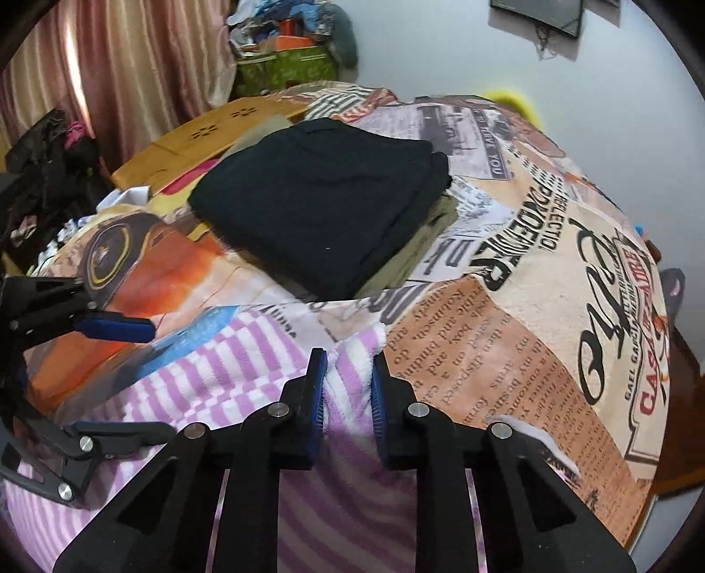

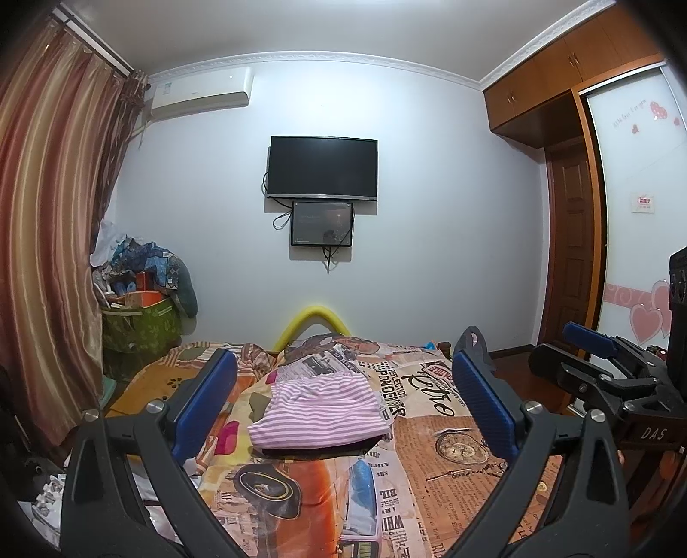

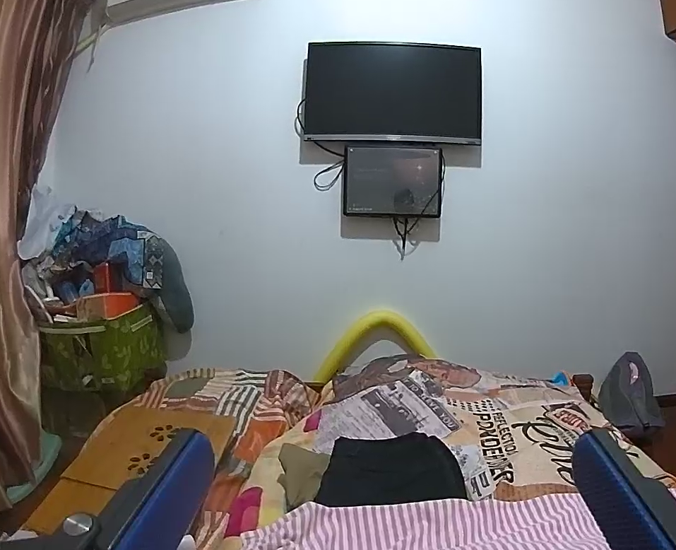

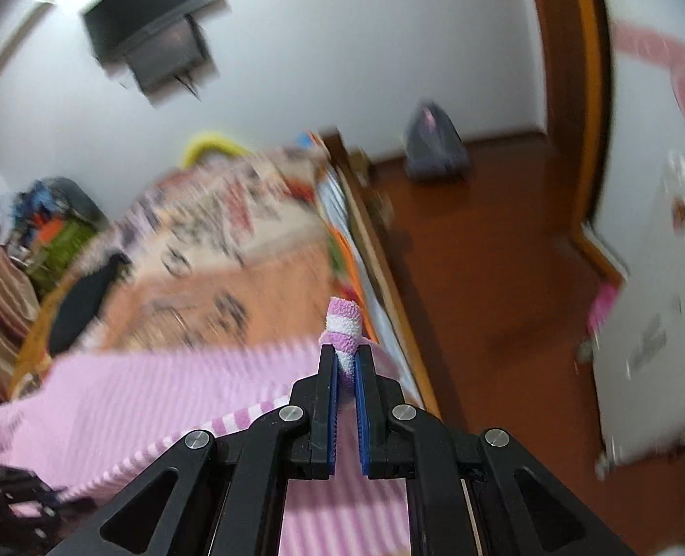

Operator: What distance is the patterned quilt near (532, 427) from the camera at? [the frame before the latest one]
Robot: Depth: 0.824 meters.
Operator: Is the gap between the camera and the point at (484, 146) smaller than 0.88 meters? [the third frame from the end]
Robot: Nope.
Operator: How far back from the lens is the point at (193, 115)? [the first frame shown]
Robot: Its depth is about 1.144 meters.
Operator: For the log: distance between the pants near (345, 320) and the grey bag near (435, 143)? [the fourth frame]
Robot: Roughly 1.434 meters in a straight line.
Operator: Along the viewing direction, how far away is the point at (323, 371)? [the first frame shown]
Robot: That's 0.107 meters.
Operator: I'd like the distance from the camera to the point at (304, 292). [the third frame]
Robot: 1.864 meters from the camera.
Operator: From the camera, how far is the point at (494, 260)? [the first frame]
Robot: It's about 0.212 meters away.
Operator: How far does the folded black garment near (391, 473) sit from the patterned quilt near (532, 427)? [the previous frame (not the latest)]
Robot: That's roughly 0.369 meters.
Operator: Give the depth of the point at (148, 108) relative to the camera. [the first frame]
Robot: That's 0.906 meters.
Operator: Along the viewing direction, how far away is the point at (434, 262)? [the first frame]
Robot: About 0.226 meters.
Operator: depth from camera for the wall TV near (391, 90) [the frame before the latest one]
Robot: The wall TV near (391, 90) sits about 1.637 meters away.
